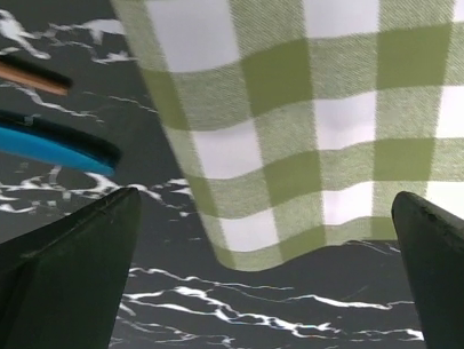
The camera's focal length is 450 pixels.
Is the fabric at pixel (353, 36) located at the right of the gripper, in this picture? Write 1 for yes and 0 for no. 1
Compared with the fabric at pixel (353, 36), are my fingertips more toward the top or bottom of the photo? bottom
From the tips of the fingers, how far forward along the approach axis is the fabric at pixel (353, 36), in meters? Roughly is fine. 0.04
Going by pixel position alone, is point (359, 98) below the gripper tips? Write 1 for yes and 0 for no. 0
